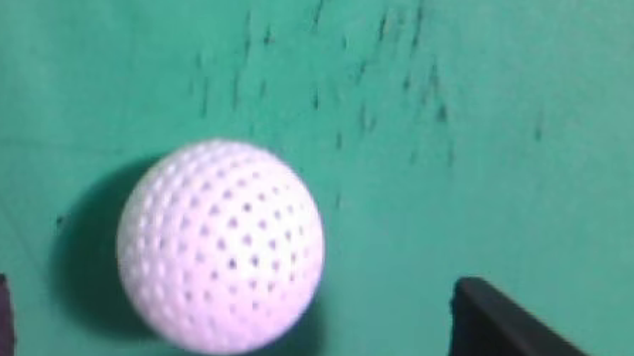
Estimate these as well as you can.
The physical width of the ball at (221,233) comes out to 4 cm.
